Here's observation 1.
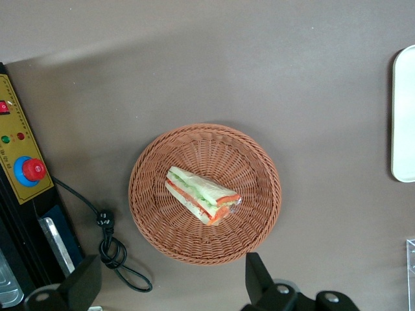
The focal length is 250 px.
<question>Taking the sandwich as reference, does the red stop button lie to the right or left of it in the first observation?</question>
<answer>left</answer>
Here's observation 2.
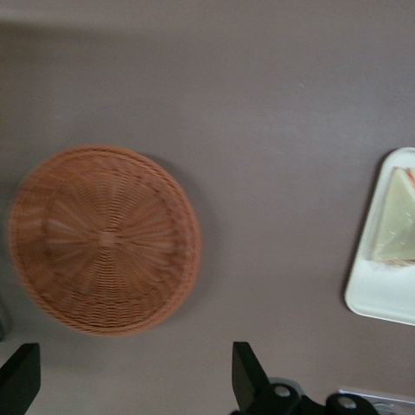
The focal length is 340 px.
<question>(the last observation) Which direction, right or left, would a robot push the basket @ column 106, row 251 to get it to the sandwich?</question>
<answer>right</answer>
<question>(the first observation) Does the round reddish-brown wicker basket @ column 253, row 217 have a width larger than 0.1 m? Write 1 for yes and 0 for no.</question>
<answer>1</answer>
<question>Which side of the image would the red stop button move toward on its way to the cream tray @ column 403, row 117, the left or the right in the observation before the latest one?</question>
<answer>right</answer>
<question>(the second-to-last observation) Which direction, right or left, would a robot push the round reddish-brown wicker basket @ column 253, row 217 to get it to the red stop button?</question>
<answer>left</answer>
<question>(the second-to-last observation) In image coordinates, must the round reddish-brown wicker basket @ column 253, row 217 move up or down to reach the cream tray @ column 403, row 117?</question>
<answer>up</answer>
